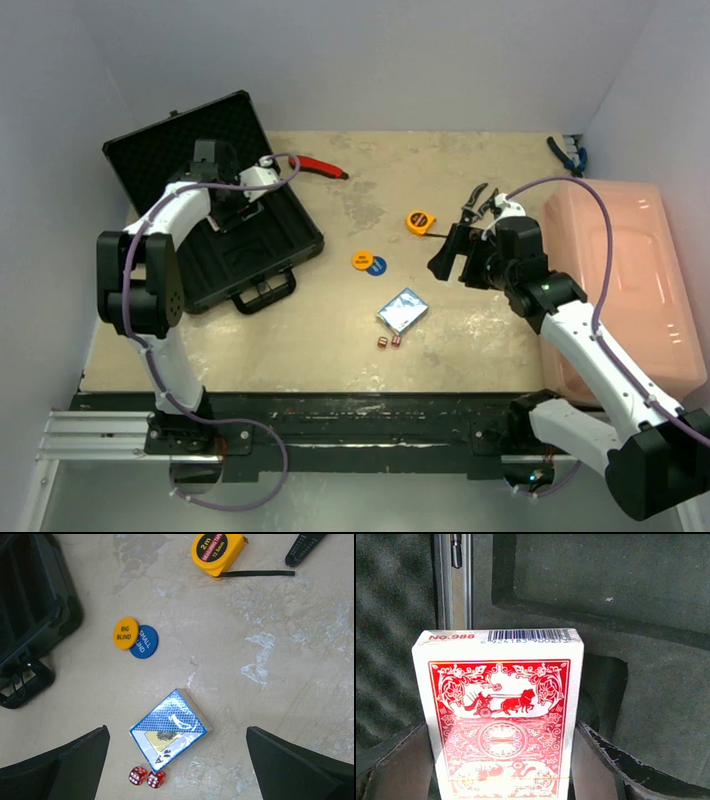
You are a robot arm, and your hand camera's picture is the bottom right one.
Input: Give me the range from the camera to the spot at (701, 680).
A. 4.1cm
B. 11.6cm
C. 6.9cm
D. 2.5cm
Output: B
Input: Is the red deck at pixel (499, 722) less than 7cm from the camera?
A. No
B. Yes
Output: A
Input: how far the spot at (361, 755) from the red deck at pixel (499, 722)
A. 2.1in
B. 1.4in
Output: A
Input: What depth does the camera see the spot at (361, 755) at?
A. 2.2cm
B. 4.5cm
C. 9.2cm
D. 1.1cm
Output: C
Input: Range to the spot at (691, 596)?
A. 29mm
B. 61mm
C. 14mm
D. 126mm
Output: D
